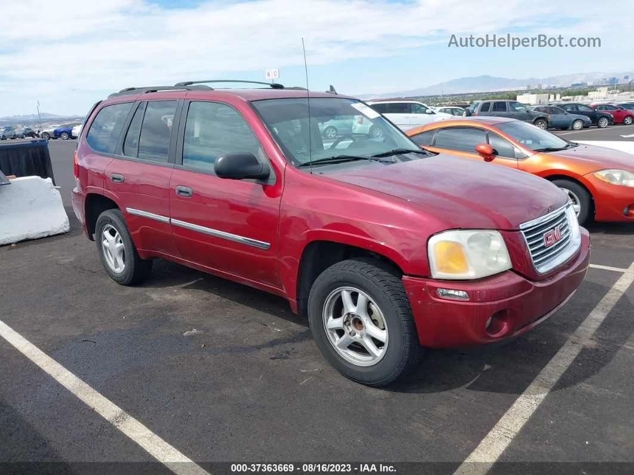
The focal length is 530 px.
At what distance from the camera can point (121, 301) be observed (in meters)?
4.94

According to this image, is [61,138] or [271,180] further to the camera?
[61,138]

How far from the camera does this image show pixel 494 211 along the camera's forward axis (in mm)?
3057

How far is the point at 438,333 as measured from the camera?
292cm

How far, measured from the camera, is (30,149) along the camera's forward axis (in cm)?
962

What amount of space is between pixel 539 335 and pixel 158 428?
8.97 feet

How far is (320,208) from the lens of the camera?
3324 mm

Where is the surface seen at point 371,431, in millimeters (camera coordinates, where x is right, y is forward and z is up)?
(290, 2865, -1038)

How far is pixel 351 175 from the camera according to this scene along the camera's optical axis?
3.49 m

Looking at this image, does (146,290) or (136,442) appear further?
(146,290)

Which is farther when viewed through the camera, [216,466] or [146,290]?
[146,290]

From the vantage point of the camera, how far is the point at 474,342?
2918 mm

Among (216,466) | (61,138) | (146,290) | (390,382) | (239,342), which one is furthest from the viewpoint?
(61,138)

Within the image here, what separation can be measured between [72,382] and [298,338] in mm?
1563

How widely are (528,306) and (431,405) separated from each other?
79 cm

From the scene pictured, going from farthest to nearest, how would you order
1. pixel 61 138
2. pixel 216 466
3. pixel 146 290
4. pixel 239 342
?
pixel 61 138 → pixel 146 290 → pixel 239 342 → pixel 216 466

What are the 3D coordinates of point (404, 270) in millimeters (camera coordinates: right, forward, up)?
(483, 2949, -181)

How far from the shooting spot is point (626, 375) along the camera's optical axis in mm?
3326

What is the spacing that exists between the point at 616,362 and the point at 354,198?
2.05m

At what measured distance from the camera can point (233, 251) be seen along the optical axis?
3977 mm

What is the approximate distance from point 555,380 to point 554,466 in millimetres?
860

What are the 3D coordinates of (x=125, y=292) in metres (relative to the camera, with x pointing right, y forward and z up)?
(-1.86, 5.18, -0.53)

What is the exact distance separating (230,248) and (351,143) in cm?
122
